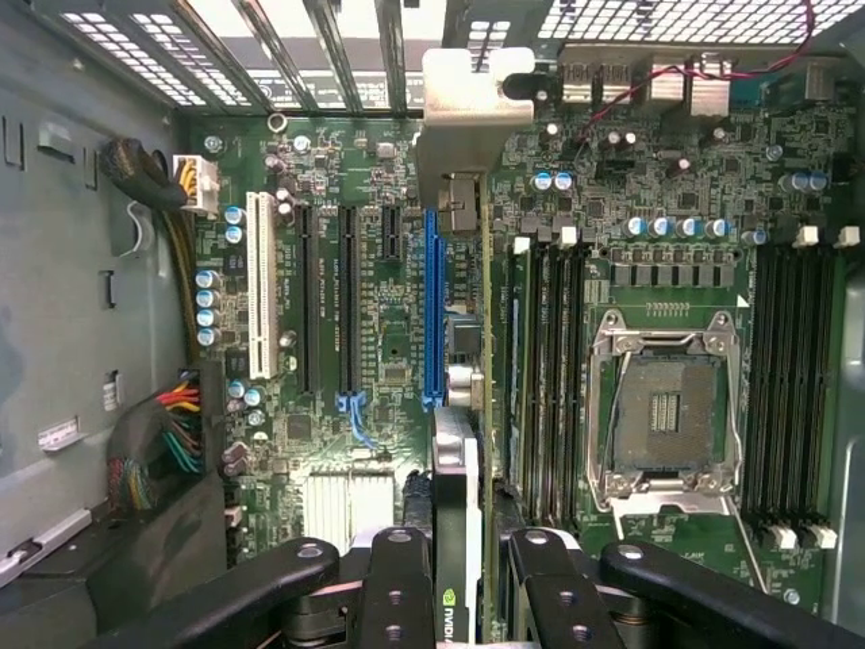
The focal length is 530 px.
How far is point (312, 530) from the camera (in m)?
0.265
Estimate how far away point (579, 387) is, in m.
0.261
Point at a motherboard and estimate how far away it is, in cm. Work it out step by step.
Pixel: (665, 277)
Edge pixels: (206, 357), (834, 357)
Size in pixels = 834 - 206 = 628 px
Actual size ≈ 31.4 cm
Depth = focal length * actual size / size in pixels = 530 * 31.4 / 628 = 26.5 cm
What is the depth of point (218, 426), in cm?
25.0
